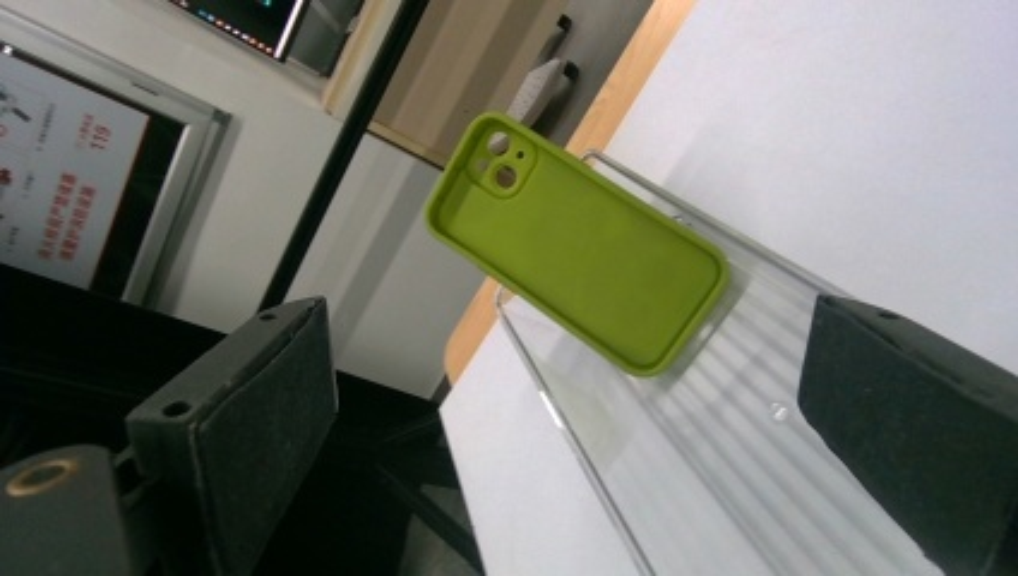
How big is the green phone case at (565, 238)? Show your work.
Actual span ≈ 15.5 cm
Opposite edges: (449, 161), (697, 326)
Span in the image = √((697 - 449)² + (326 - 161)²) = 298 px
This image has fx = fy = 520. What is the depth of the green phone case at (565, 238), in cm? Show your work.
Depth = focal length · actual span / span in the image = 520 · 15.5 / 298 = 27.0 cm
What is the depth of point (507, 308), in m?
0.429
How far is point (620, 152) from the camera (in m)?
0.374
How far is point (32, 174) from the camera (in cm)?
111.1
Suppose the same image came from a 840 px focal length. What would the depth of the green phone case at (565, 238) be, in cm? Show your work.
Depth = focal length · actual span / span in the image = 840 · 15.5 / 298 = 43.7 cm
